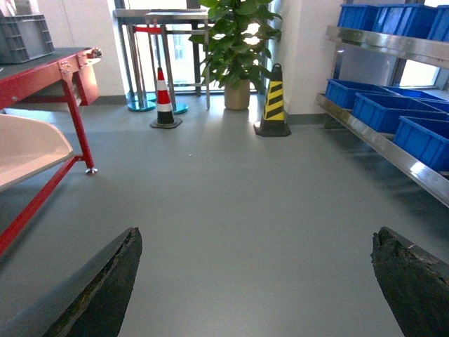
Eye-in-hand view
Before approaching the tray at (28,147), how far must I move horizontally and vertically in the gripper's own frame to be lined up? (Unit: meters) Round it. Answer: 0.22 meters to the left and 0.05 meters down
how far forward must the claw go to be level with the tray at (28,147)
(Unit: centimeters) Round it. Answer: 18 centimeters
